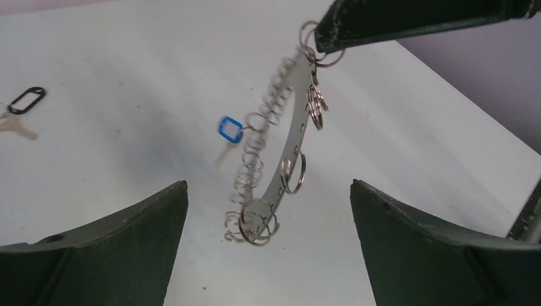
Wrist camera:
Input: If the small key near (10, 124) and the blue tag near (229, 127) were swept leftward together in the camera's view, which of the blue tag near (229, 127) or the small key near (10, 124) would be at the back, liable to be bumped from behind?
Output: the blue tag
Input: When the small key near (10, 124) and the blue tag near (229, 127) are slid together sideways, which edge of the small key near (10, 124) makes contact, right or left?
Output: right
